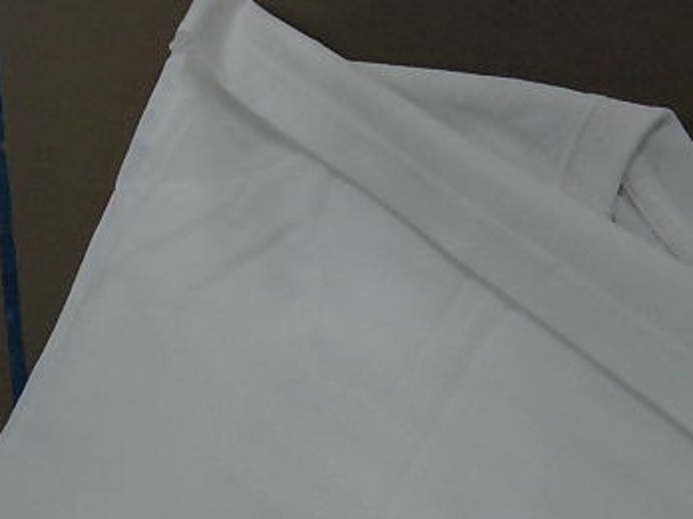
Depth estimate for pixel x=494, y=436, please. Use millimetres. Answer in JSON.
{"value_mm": 348}
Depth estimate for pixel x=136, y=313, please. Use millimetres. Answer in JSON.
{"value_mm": 405}
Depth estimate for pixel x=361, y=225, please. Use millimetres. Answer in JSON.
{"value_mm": 366}
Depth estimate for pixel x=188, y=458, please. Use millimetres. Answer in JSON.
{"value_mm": 395}
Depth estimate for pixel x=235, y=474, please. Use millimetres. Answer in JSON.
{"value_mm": 387}
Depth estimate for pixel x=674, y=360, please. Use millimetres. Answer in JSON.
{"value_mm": 326}
